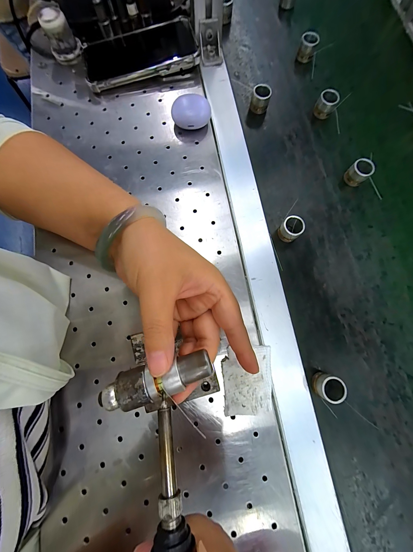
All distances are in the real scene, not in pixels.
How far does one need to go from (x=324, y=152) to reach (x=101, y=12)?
36.6 centimetres

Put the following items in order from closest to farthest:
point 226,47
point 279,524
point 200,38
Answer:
point 279,524, point 200,38, point 226,47

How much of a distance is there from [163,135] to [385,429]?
1.424 ft

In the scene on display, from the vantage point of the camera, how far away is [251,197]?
278 mm

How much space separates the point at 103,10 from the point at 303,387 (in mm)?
546

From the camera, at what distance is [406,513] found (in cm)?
21.1

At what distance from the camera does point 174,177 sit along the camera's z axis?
28.8 centimetres

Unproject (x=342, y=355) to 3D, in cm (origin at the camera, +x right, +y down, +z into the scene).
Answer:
(15.1, 8.8, 24.1)

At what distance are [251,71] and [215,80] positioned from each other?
2.29 inches

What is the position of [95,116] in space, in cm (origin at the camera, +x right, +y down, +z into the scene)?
(-15.7, -22.5, 30.8)

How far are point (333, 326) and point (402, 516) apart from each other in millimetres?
185

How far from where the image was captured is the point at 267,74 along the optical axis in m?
0.320

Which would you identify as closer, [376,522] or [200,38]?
[376,522]

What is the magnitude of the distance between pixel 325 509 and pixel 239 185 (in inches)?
13.86

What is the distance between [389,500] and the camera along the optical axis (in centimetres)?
21.3

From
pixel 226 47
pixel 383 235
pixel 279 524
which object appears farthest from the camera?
pixel 226 47

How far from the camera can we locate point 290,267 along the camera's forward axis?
0.871 ft

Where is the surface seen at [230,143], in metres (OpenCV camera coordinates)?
(0.033, -0.180, 0.295)

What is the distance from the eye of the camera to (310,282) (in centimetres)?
26.2

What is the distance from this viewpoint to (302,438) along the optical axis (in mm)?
218

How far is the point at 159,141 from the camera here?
300mm

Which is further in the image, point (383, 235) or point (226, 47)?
point (226, 47)
